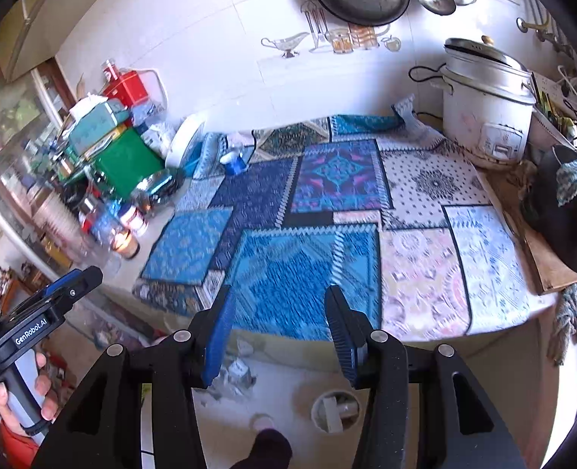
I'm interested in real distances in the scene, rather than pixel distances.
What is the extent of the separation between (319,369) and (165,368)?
98.4 centimetres

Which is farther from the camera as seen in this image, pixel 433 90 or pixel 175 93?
pixel 175 93

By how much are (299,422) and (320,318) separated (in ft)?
2.638

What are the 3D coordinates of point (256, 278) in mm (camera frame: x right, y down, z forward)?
(-51, 71, 368)

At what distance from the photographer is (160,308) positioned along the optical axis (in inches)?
15.77

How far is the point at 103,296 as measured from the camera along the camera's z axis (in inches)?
33.34

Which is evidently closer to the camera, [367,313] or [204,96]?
[367,313]

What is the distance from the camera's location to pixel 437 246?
0.311 metres

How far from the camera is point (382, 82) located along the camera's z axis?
493mm

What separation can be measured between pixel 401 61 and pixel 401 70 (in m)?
0.027

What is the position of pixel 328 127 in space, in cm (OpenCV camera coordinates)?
(11.9, -31.2, 62.1)

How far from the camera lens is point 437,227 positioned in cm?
33.4

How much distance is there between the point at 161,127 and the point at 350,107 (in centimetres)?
55.9

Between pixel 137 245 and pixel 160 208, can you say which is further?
pixel 160 208

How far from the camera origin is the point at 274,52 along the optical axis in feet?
1.587

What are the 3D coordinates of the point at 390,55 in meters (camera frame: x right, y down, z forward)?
(0.273, -0.463, 0.425)

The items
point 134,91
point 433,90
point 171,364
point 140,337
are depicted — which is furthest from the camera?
point 140,337

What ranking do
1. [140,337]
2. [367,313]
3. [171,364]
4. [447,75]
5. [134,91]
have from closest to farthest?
[171,364] → [367,313] → [447,75] → [134,91] → [140,337]

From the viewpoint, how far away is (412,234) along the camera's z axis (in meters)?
0.341

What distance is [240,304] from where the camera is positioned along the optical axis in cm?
34.4

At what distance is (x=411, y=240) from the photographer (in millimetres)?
335

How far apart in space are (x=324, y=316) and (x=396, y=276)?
4.70 inches

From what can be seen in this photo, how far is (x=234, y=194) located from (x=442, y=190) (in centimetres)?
46.5
